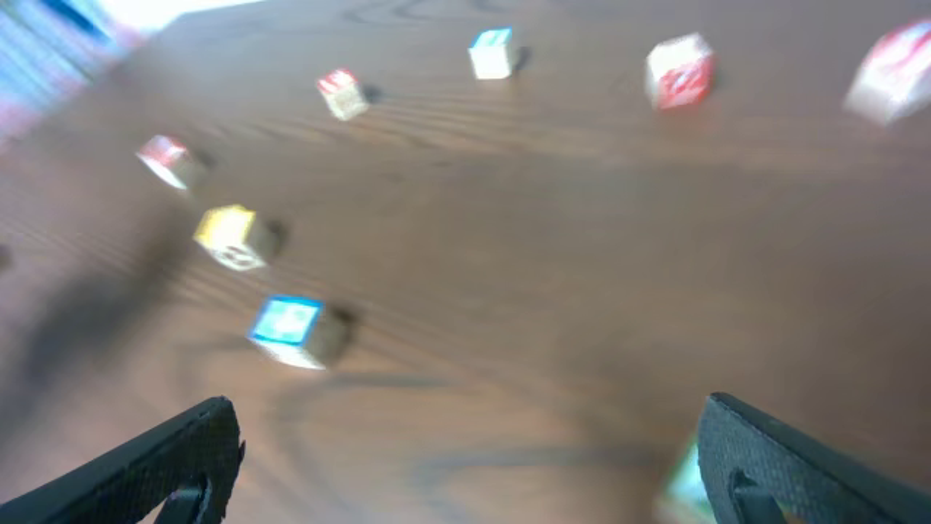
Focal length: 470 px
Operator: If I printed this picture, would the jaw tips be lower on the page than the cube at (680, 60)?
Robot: yes
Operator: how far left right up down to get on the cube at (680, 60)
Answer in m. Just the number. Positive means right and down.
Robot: 0.144, -0.062
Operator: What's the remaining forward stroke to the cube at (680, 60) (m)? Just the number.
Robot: 0.269
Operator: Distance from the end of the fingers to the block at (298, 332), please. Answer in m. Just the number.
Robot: 0.185
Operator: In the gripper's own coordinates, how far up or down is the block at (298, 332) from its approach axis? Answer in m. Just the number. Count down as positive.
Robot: 0.072
